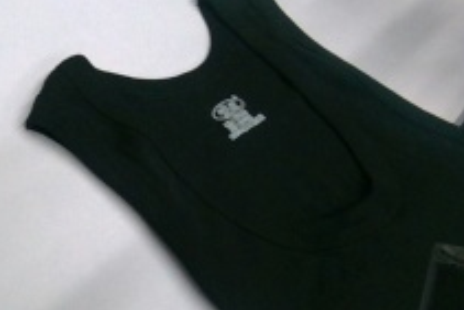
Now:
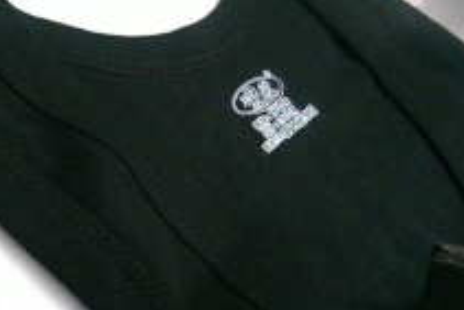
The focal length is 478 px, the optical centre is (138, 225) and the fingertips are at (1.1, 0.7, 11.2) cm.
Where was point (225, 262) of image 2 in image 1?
[207, 194]
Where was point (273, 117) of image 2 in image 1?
[236, 120]
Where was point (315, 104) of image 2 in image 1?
[264, 113]
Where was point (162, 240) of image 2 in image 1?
[172, 179]
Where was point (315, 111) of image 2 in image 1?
[263, 116]
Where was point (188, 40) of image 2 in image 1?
[187, 80]
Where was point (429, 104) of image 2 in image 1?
[339, 112]
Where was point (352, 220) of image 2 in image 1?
[283, 176]
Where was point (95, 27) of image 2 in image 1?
[138, 74]
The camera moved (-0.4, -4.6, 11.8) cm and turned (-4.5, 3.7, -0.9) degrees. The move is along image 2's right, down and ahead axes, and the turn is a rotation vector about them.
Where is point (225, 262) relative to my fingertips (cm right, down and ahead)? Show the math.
In image 1: (207, 194)
Lens distortion: small
With the camera's turn undone = (207, 194) rotated by (4.5, -3.7, 0.9) degrees = (177, 157)
Shift in y = 157 − 262 = -105 px
Pixels from centre = 157 − 225 = -68 px
Depth = (focal length × move down − pixels from centre × move ahead) ÷ shift = (478 × (-4.6) − (-68) × 11.8) ÷ (-105) = (-2198.8 − (-802.4)) ÷ (-105) = -1396.4 ÷ (-105) = 13.3 cm
Right of the camera = (x − centre x) × depth ÷ focal length = (225 − 138) × 13.3 ÷ 478 = 2.4 cm
Down from the camera = (y − centre y) × depth ÷ focal length = (262 − 225) × 13.3 ÷ 478 = 1.0 cm
From the fingertips = (right, down, depth) − fingertips = (2.4, 1.0, 13.3) − (1.1, 0.7, 11.2) = (1.3, 0.3, 2.1) cm
Between the fingers? no
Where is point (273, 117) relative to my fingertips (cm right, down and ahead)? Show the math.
In image 1: (236, 120)
Lens distortion: small
With the camera's turn undone = (236, 120) rotated by (4.5, -3.7, 0.9) degrees = (208, 83)
Shift in x = 208 − 273 = -65 px
Pixels from centre = 208 − 138 = 70 px
Depth = (focal length × move right − pixels from centre × move ahead) ÷ shift = (478 × (-0.4) − 70 × 11.8) ÷ (-65) = (-191.2 − 826) ÷ (-65) = -1017.2 ÷ (-65) = 15.6 cm
Right of the camera = (x − centre x) × depth ÷ focal length = (273 − 138) × 15.6 ÷ 478 = 4.4 cm
Down from the camera = (y − centre y) × depth ÷ focal length = (117 − 225) × 15.6 ÷ 478 = -3.5 cm
From the fingertips = (right, down, depth) − fingertips = (4.4, -3.5, 15.6) − (1.1, 0.7, 11.2) = (3.3, -4.2, 4.4) cm
Between the fingers? no
